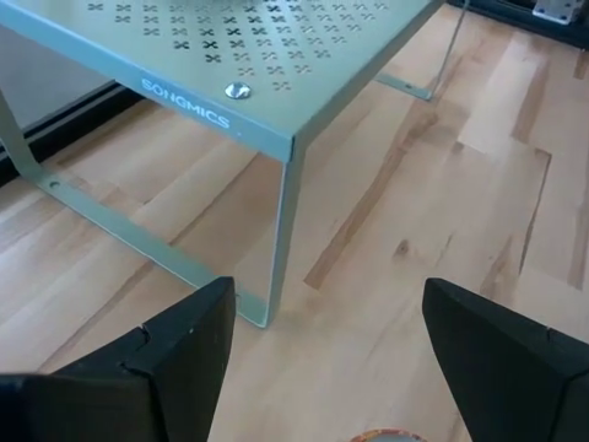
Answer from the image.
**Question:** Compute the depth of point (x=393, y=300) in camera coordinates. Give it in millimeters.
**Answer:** Around 270 millimeters.

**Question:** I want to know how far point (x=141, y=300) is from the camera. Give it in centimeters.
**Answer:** Maybe 25.1 centimeters.

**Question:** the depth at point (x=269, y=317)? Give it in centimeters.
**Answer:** I'd estimate 23.5 centimeters.

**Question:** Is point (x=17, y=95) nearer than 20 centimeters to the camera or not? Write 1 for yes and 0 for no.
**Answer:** 0

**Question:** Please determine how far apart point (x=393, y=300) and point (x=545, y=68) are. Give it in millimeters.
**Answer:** Close to 422 millimeters.

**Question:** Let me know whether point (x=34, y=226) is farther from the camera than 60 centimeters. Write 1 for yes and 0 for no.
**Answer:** 0

